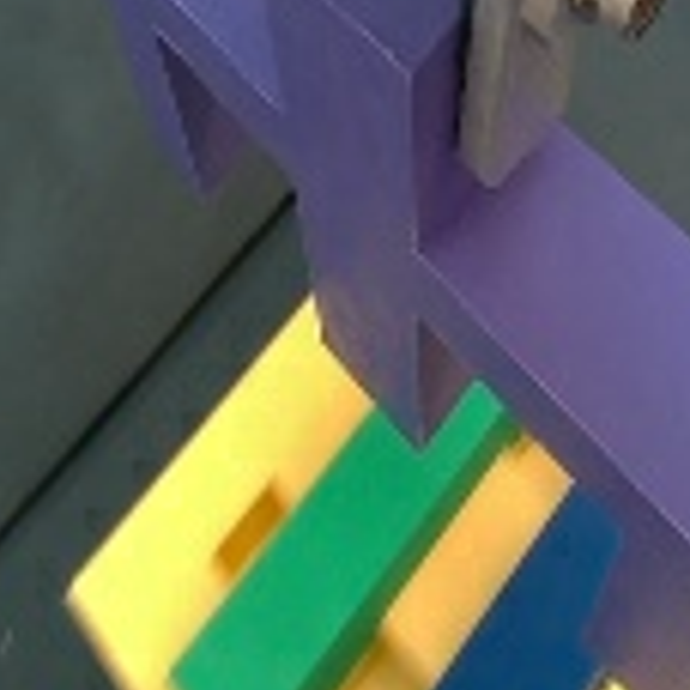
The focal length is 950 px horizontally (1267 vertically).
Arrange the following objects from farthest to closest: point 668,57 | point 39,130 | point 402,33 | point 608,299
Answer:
point 668,57 → point 39,130 → point 608,299 → point 402,33

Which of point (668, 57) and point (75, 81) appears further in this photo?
point (668, 57)

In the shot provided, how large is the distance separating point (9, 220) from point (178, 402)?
0.340 feet

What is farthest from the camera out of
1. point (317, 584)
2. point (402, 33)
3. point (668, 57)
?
point (668, 57)

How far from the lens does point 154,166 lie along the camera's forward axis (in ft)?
1.531

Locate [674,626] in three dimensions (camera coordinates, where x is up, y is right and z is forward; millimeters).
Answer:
(-35, 55, 160)

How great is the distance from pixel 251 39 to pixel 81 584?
25.5cm

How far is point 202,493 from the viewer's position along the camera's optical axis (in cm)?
39.3

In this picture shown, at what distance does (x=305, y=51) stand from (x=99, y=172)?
0.333 meters

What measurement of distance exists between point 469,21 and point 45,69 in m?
0.355

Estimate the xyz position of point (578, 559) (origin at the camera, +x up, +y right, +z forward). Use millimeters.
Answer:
(-55, 80, 329)

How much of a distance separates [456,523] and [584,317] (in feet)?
0.741

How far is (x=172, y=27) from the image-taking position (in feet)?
0.621

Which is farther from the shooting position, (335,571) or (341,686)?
(341,686)

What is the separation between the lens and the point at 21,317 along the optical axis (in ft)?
1.470

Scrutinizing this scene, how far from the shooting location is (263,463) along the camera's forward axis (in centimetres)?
39.3

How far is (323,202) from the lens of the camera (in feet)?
0.570

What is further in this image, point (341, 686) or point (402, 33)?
point (341, 686)

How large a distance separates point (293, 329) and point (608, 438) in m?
0.278

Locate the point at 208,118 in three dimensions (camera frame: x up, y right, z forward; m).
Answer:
(0.043, -0.034, 0.238)

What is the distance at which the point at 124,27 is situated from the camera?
0.216m

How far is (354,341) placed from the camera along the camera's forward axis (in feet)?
0.679

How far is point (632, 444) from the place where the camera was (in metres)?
0.142
